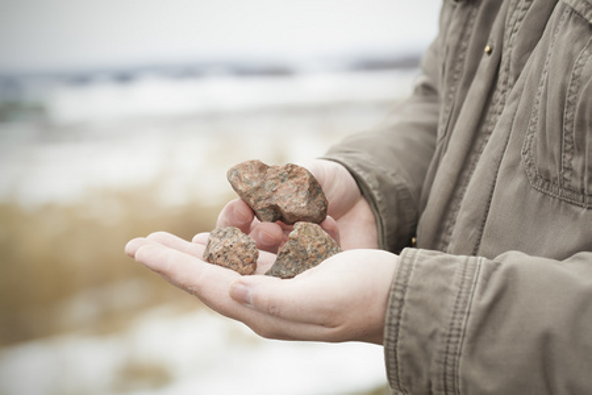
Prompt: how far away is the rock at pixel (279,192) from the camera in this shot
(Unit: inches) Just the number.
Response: 22

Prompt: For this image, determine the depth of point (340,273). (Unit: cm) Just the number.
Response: 44

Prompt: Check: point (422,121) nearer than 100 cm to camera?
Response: Yep

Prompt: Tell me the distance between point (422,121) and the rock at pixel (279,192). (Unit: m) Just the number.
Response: 0.11

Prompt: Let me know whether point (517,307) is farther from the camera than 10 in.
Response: Yep

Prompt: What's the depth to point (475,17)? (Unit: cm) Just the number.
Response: 51

